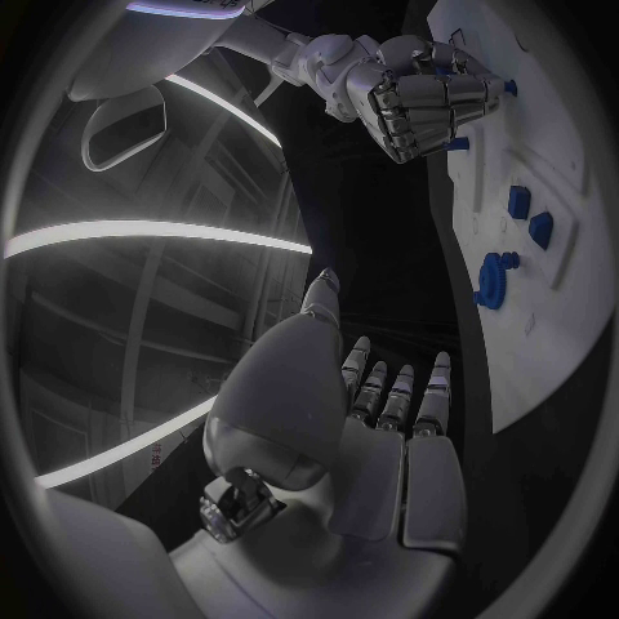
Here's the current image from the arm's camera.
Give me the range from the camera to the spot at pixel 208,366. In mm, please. 2263mm.
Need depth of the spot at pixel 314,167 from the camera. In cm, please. 119.9cm.
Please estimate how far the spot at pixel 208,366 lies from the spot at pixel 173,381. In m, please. 0.549m.
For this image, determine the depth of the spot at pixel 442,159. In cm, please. 31.6cm.
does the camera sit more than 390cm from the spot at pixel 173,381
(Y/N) N.
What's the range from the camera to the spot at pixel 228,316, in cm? 204.7cm.
